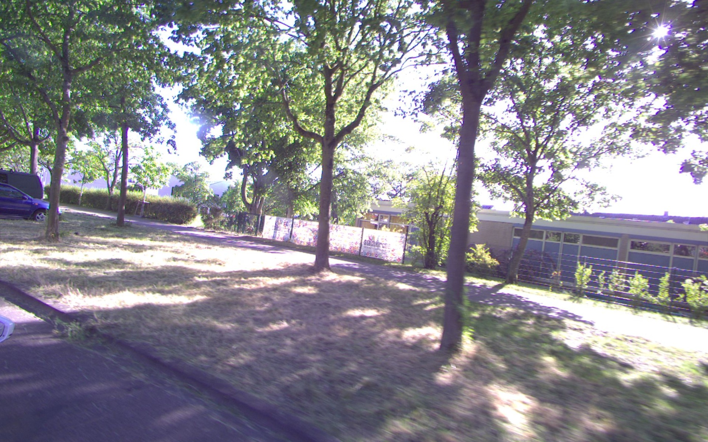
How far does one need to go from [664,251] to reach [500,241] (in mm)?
8391

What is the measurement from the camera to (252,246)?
679 inches

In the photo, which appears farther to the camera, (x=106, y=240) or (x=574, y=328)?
(x=106, y=240)

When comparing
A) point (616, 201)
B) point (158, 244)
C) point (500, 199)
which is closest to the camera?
point (158, 244)

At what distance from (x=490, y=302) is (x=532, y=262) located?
41.3ft

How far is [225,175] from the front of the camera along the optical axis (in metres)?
31.0

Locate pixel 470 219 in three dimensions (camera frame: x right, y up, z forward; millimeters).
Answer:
(1430, 141, 4543)

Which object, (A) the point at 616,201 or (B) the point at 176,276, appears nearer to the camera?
(B) the point at 176,276

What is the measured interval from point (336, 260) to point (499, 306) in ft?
25.8

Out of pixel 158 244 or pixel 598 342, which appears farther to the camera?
pixel 158 244

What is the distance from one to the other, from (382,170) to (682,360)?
1761 cm

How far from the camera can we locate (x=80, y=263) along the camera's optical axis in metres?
7.60

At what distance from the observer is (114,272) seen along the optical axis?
7.09 m

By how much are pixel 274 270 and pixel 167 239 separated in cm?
720

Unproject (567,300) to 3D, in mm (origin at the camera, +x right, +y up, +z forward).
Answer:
(7111, -2230, 12196)

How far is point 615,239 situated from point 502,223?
18.2ft

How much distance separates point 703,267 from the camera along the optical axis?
55.0 ft

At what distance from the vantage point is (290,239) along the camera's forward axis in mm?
22000

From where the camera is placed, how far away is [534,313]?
878cm

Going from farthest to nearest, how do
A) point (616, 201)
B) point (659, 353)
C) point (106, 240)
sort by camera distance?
point (616, 201), point (106, 240), point (659, 353)

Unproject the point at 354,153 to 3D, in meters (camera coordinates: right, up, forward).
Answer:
(-0.03, 4.17, 20.39)

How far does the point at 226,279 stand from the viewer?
25.8ft

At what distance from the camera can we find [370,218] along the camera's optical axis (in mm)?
27512
